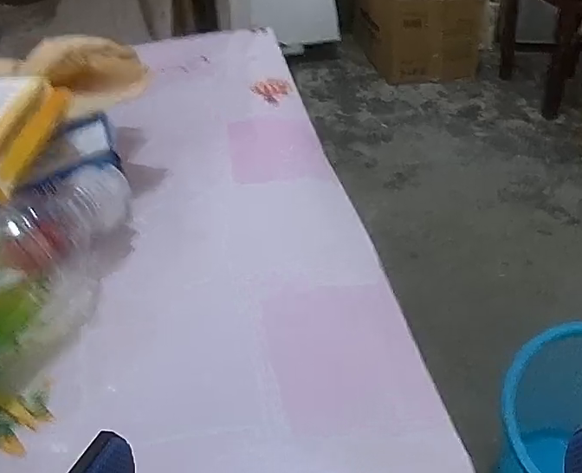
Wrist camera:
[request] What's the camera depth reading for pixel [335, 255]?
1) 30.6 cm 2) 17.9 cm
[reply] 1
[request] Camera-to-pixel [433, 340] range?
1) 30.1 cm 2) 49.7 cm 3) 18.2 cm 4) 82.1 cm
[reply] 4
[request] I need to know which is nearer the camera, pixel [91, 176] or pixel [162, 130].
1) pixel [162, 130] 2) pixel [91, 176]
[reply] 2
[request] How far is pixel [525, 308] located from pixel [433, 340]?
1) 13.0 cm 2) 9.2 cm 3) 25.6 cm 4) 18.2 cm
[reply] 4
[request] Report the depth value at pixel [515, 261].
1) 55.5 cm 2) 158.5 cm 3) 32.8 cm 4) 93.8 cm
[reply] 4
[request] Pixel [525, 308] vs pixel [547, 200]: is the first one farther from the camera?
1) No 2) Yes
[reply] 1
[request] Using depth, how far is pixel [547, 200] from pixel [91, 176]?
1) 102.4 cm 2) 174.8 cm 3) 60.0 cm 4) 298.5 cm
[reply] 1
